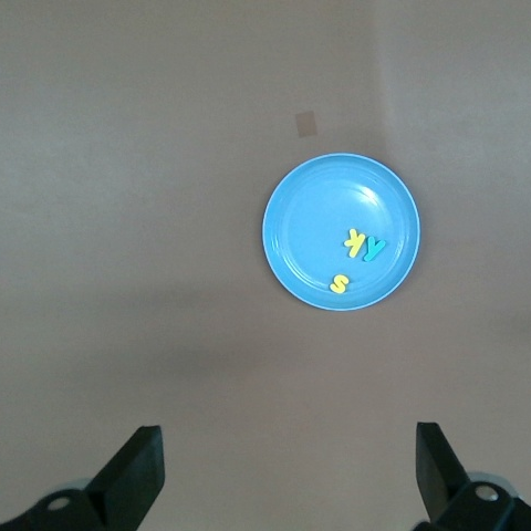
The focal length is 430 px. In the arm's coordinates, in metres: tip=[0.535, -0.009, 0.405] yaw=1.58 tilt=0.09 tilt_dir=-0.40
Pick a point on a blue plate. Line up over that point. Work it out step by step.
Blue plate: at (315, 221)
Spot straight below the gripper: (321, 266)
Offset right in the picture: about -0.006 m
Offset up in the picture: about 0.058 m
Picture right, in the arm's axes = (cos(yaw), sin(yaw)) = (cos(1.58), sin(1.58)) = (-0.009, 1.000)
Picture up, in the arm's axes = (-sin(yaw), cos(yaw)) = (-1.000, -0.009)
Move = offset right * picture right + offset up * picture up = -0.006 * (-0.009, 1.000) + 0.058 * (-1.000, -0.009) = (-0.058, -0.007) m
New position = tip + move = (0.535, -0.009) + (-0.058, -0.007) = (0.477, -0.016) m
Distance to move = sqrt((-0.058)^2 + (-0.007)^2) = 0.058 m
Lined up before moving (within 0.02 m)? 0.058 >= 0.02, so no
